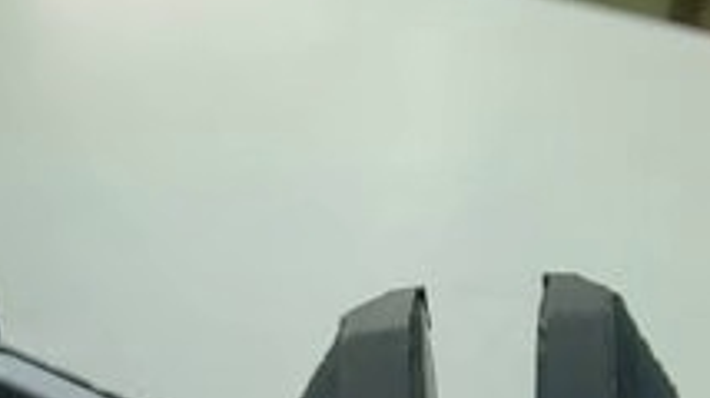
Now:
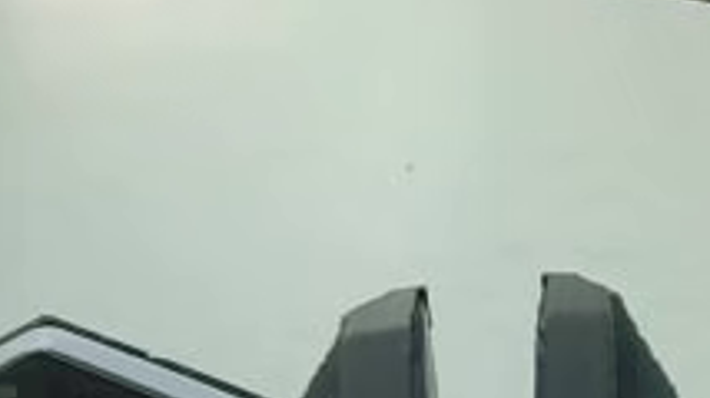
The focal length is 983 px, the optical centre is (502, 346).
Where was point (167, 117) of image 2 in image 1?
[145, 139]
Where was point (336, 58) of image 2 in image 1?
[318, 81]
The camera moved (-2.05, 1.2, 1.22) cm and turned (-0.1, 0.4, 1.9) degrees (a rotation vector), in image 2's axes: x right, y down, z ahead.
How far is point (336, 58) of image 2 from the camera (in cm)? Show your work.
Match in image 1: (318, 81)
Lens distortion: small
With the camera's turn undone = (318, 81) rotated by (0.1, -0.4, -1.9) degrees = (302, 85)
Disparity in x = 302 - 336 = -34 px
Pixels from centre = 302 - 502 = -200 px
Depth = (focal length × move right - pixels from centre × move ahead) / disparity = (983 × (-2.05) - (-200) × 1.22) / (-34) = (-2015.15 - (-244)) / (-34) = -1771.15 / (-34) = 52.1 cm
